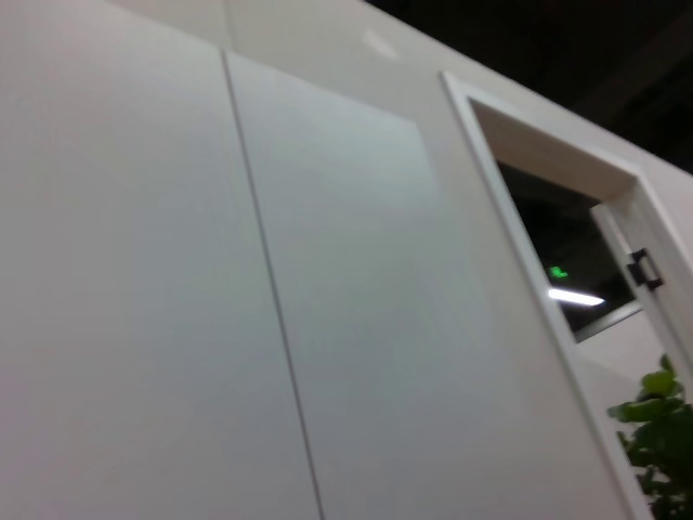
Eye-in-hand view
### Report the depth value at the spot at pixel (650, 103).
About 4185mm from the camera.

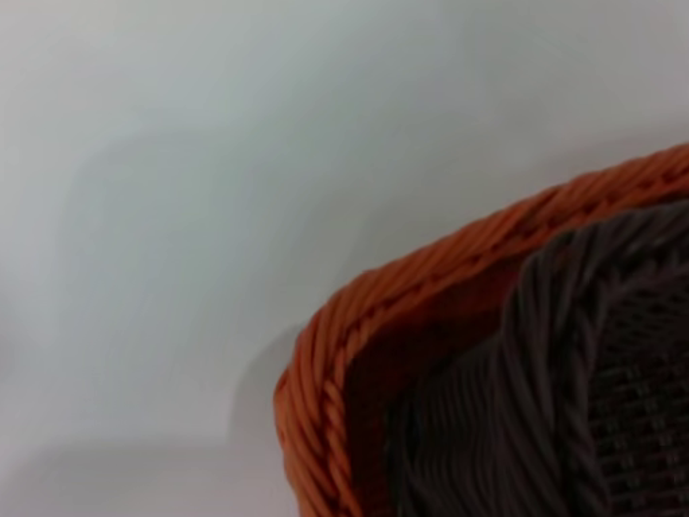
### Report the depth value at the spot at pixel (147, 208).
About 274mm from the camera.

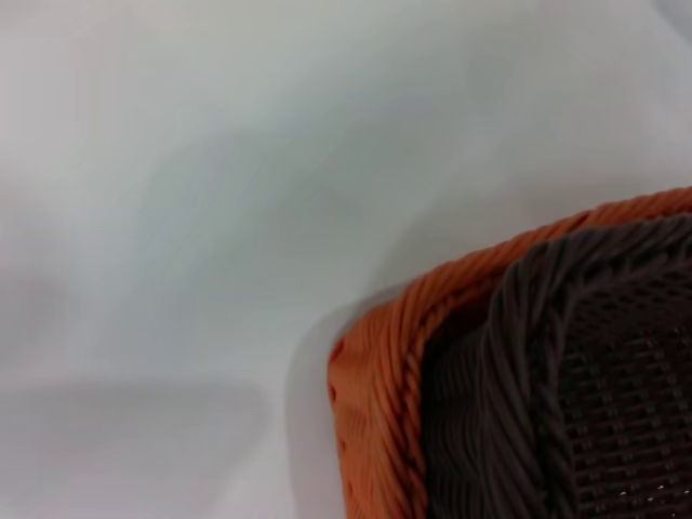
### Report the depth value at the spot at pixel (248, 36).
About 253mm from the camera.

